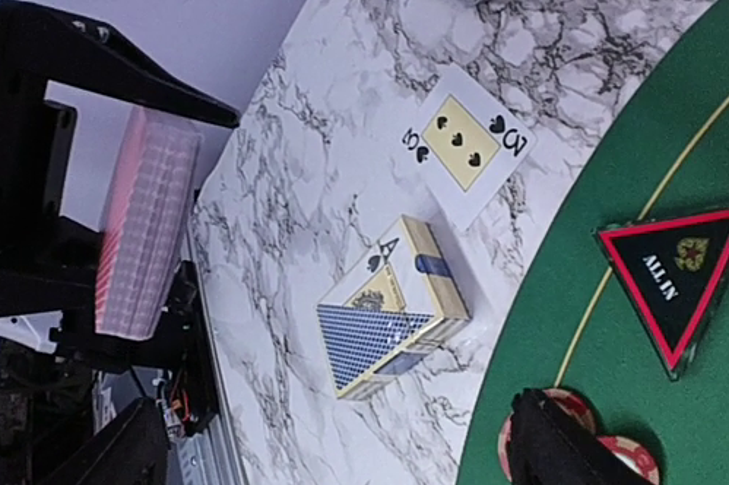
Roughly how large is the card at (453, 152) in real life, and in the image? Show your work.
Actual size ≈ 6.1 cm
Edges: (427, 183), (497, 102)
Size in the image = √((497 − 427)² + (183 − 102)²) = 107 px
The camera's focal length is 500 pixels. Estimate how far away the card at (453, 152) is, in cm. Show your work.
Depth = focal length × actual size / size in the image = 500 × 6.1 / 107 = 28.5 cm
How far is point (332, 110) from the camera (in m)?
0.397
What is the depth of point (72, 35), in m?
0.134
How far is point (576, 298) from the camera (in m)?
0.187
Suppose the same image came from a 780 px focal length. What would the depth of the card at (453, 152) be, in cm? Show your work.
Depth = focal length × actual size / size in the image = 780 × 6.1 / 107 = 44.5 cm
